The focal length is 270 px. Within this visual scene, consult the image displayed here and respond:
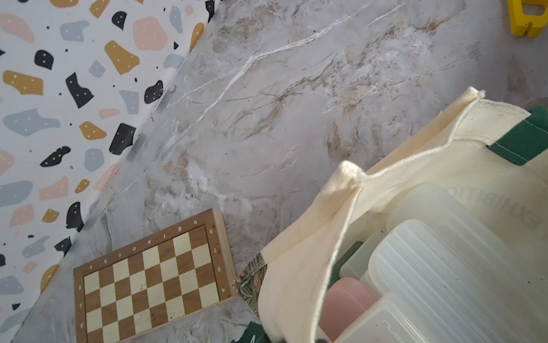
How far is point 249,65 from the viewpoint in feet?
1.67

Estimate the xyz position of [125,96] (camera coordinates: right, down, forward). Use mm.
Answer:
(-249, -115, 522)

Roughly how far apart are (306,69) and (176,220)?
30.9 cm

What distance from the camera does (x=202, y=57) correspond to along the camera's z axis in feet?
1.81

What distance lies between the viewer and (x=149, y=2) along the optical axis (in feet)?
1.66

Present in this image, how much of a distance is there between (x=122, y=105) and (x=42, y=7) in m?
0.15

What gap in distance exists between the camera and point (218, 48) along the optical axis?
54.5 centimetres

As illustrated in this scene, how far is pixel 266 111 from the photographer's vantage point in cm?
46.4

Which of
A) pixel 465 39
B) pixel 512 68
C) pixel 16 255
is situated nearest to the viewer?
pixel 512 68

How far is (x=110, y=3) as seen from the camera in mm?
463

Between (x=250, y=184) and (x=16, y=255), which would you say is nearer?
(x=250, y=184)

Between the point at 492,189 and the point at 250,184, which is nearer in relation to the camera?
the point at 492,189

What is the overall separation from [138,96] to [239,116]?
0.20 metres

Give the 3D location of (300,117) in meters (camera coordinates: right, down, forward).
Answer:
(0.044, -0.078, 0.440)

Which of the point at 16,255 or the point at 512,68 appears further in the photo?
the point at 16,255

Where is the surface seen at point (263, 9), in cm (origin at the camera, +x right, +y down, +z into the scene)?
(-1.4, -27.6, 54.2)

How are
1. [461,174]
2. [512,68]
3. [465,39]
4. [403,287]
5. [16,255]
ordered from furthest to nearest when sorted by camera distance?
[16,255], [465,39], [512,68], [461,174], [403,287]

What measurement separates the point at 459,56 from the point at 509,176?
0.26 m

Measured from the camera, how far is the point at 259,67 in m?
0.50

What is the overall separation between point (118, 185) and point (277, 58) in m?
0.34

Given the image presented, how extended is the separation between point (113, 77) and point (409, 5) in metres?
0.49

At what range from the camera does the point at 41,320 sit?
465 mm

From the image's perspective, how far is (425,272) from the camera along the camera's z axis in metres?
0.19
